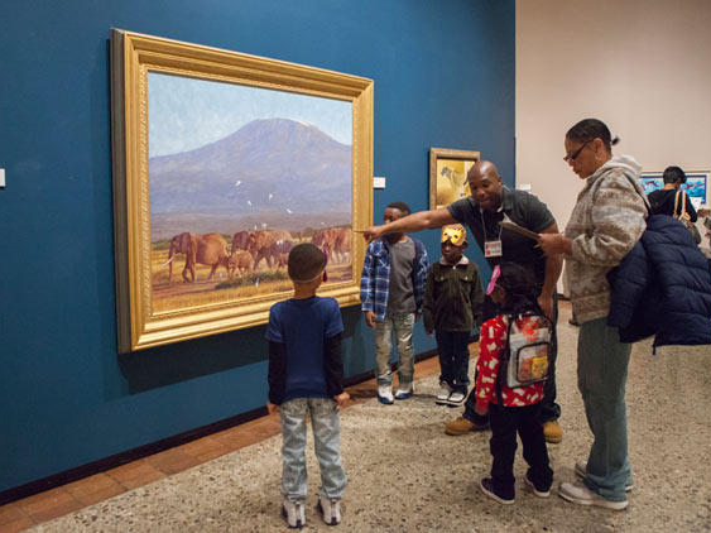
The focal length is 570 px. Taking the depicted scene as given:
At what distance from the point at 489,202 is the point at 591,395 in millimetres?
1125

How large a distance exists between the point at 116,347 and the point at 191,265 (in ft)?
2.27

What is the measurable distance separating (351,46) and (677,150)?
5859mm

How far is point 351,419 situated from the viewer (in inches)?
166

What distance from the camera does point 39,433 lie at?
10.3 ft

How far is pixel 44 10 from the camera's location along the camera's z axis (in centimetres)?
304

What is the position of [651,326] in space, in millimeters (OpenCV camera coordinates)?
(1328, 270, 2625)

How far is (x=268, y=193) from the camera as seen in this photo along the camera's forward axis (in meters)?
4.22

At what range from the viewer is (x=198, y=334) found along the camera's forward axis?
3.77m

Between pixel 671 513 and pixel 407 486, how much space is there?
4.40ft

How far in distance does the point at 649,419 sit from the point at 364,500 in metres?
2.40

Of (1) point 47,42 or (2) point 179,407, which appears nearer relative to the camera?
(1) point 47,42

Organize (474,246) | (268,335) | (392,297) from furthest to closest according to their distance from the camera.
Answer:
1. (474,246)
2. (392,297)
3. (268,335)

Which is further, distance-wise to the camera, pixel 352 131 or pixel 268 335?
pixel 352 131

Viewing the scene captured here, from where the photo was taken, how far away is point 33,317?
309 cm

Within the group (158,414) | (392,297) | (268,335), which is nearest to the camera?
(268,335)

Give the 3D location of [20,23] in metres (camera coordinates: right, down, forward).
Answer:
(-1.76, -1.27, 2.96)

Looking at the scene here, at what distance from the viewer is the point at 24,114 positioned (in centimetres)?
301

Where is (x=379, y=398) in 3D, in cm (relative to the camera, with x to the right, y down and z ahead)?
(19, 107, 464)

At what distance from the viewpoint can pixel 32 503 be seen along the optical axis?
10.1 ft

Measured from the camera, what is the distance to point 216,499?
10.1 ft

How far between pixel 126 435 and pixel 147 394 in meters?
0.27

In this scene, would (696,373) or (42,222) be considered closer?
(42,222)
